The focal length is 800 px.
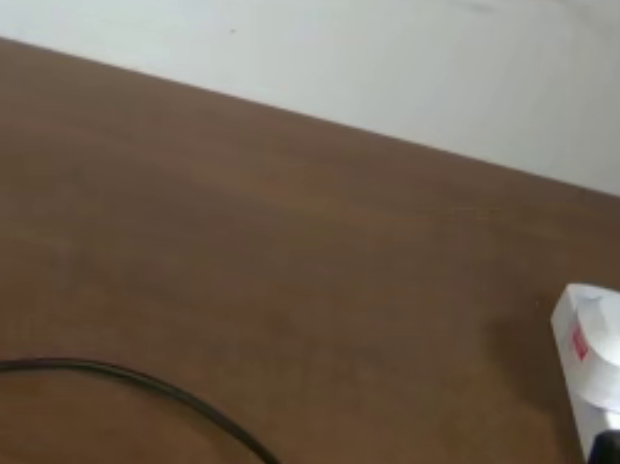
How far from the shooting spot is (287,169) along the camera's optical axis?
55.2 cm

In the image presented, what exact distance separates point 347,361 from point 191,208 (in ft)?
0.463

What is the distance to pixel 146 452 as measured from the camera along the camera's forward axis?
317 millimetres

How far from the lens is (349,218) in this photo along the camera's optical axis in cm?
51.4

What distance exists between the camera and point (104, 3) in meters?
0.596

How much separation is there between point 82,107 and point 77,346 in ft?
0.812

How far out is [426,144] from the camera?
640 mm

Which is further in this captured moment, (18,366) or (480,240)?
(480,240)

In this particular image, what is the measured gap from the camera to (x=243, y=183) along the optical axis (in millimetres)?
519

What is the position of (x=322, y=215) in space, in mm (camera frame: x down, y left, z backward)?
(-11, -6, -508)

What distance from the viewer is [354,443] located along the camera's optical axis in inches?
13.91

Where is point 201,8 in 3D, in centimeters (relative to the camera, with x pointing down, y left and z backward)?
(-16.9, 8.3, -59.3)

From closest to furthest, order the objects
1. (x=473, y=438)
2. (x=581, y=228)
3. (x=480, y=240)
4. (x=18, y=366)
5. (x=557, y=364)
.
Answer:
(x=18, y=366), (x=473, y=438), (x=557, y=364), (x=480, y=240), (x=581, y=228)

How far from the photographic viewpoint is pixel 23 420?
31.1 cm

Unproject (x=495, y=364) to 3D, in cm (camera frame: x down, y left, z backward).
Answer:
(6.6, -9.2, -42.7)

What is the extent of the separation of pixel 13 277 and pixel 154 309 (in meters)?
0.071

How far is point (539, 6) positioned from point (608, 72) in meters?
0.072

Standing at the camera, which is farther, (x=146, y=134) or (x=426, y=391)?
(x=146, y=134)

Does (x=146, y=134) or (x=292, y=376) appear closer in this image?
(x=292, y=376)

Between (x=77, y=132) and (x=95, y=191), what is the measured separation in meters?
0.076

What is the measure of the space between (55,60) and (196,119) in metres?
0.132

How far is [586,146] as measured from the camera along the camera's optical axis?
631 mm

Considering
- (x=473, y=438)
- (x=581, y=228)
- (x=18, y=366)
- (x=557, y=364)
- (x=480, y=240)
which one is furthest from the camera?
(x=581, y=228)
